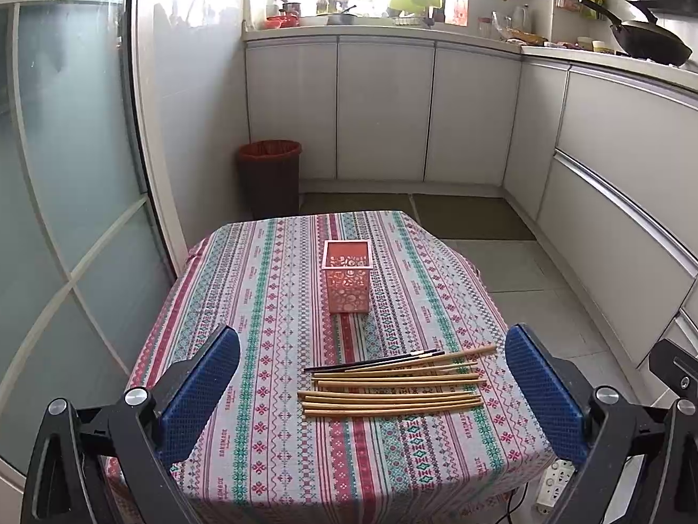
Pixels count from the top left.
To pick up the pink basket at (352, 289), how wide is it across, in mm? Around 67 millimetres, I'd say.
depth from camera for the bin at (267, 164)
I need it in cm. It's 112.8 centimetres away.
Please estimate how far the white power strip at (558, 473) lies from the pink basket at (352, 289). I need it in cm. Straight line: 56.1 centimetres.
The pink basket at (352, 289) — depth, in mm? The depth is 507 millimetres.
